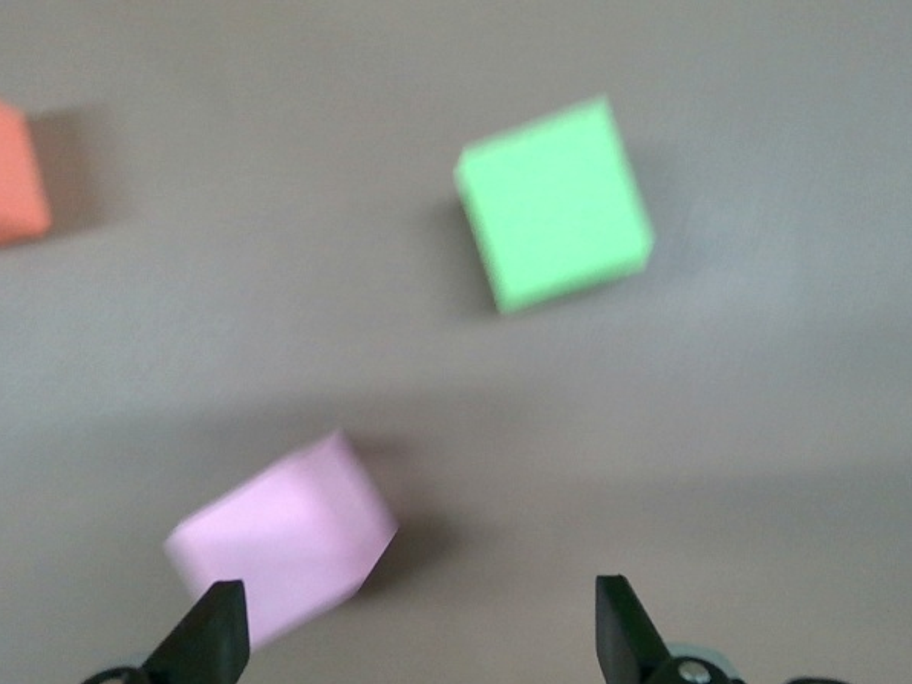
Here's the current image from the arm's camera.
Operator: Would a person facing the camera need to reach to their right to get the purple block at 303,531?
A: yes
B: no
Robot: A: yes
Operator: If a scanner swept across the photo starting from its left edge, which would it reach first, the purple block at 303,531 or the green block at 548,192?
A: the purple block
B: the green block
Robot: A: the purple block
Operator: If the arm must approach the red block at 8,205 from the side without crossing over the green block at 548,192 in the image, should it come from the right or left?
A: left
B: right
Robot: A: left
Operator: In image coordinates where y increases downward, which object has the bigger y value: the purple block at 303,531 or the green block at 548,192?
A: the green block
B: the purple block
Robot: B: the purple block
